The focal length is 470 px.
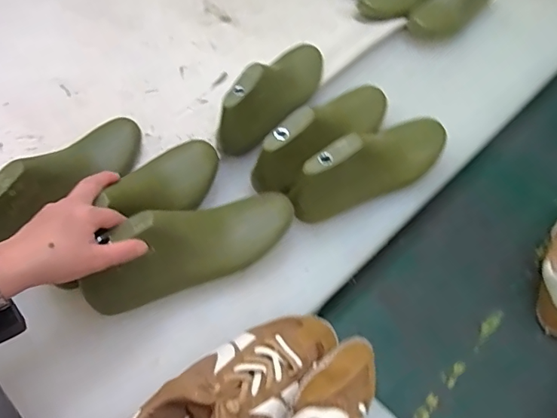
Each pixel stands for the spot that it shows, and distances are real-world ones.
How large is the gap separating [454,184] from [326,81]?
0.786 feet

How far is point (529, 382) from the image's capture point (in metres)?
0.531

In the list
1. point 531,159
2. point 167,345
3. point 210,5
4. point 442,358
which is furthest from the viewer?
point 210,5

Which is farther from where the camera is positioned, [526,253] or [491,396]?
[526,253]

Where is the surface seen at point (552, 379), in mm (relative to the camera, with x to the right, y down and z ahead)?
(296, 185, 534)

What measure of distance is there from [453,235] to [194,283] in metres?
0.351

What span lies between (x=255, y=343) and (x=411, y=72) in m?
0.611

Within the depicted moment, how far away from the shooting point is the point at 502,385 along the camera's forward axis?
52.6cm

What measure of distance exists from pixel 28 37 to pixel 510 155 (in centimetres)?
84.0

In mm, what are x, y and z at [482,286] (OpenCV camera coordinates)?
(247, 94, 594)

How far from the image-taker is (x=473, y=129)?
0.929 metres

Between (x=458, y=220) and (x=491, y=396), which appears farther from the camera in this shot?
(x=458, y=220)

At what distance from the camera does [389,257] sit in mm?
612

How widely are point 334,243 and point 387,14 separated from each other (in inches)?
19.16

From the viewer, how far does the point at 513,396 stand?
52.0 centimetres

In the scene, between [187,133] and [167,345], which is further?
[187,133]

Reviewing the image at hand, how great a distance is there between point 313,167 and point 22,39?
2.133 feet

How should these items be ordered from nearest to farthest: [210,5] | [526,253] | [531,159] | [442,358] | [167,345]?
1. [167,345]
2. [442,358]
3. [526,253]
4. [531,159]
5. [210,5]

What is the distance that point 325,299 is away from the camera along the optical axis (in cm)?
53.4

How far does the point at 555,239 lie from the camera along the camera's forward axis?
589mm

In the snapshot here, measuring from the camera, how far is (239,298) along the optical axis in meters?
0.502

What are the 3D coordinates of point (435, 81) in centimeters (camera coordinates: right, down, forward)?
(28.3, -23.2, 88.0)

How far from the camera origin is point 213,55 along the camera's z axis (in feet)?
2.465
